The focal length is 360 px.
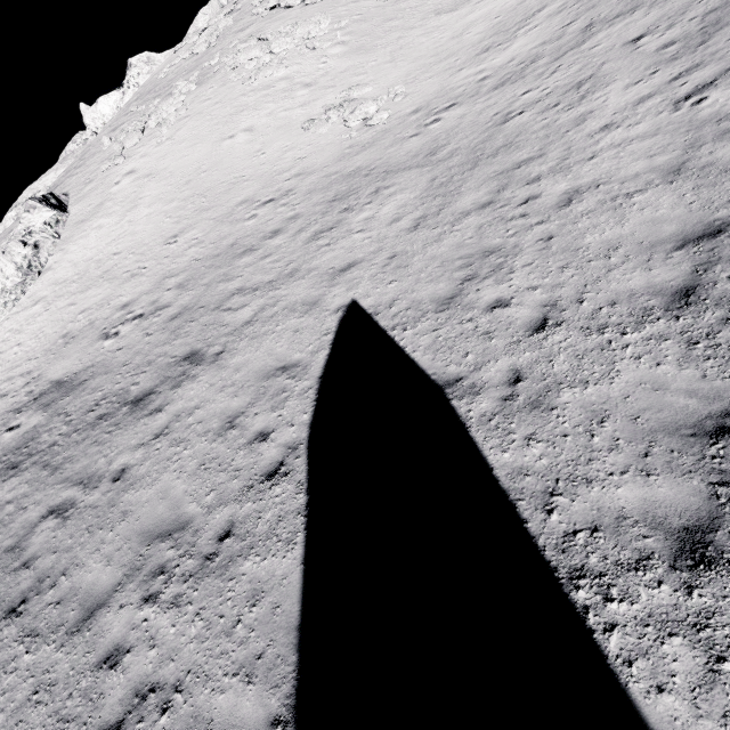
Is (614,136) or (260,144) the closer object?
(614,136)

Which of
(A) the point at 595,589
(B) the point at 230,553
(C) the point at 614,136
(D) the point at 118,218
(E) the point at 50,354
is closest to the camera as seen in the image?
(A) the point at 595,589

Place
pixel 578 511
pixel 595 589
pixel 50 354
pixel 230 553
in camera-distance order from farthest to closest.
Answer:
pixel 50 354 > pixel 230 553 > pixel 578 511 > pixel 595 589

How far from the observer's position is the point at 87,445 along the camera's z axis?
33.9ft

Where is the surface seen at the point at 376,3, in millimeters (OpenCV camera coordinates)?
(844, -25453, 25734)

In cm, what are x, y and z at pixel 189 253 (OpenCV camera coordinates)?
(-797, -506, 1661)

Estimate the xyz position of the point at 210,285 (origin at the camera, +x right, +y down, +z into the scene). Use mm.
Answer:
(-6001, -3078, 14172)

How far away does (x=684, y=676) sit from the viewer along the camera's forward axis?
11.4 ft

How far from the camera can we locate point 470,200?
1102cm

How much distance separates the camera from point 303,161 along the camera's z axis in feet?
58.9

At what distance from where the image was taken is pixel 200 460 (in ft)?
26.8

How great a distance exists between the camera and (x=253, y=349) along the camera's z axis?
1038 centimetres

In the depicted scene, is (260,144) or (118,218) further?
(118,218)

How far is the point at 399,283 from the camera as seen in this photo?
977 centimetres

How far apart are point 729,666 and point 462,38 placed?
26262 mm

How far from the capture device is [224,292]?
44.2 feet

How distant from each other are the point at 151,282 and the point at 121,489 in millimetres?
10983

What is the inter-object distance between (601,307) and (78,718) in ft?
34.9

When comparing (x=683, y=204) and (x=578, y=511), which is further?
(x=683, y=204)

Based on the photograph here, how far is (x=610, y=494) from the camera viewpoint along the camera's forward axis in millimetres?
4703

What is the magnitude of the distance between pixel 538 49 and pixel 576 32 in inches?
54.0

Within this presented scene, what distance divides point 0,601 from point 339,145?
19.5 m

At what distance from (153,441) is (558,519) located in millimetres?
9065
